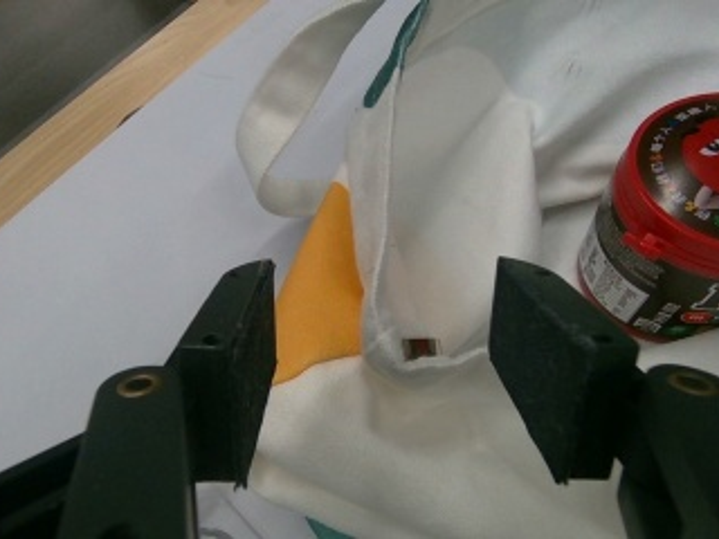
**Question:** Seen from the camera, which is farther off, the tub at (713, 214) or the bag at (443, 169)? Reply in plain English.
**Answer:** In this photo, of the tub at (713, 214) and the bag at (443, 169), the more distant one is the bag.

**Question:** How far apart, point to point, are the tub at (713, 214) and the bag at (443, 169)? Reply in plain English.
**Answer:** Between the tub at (713, 214) and the bag at (443, 169), the distance is 9.9 centimeters.

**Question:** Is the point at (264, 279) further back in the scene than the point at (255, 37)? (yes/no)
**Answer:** no

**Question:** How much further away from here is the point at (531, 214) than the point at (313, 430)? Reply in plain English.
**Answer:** How much farther the point at (531, 214) is than the point at (313, 430) from the camera: 6.4 centimeters.

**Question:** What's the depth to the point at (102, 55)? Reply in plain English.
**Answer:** The point at (102, 55) is at a depth of 141.3 centimeters.

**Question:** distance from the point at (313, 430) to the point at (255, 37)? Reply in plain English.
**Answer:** The distance from the point at (313, 430) to the point at (255, 37) is 30.7 centimeters.

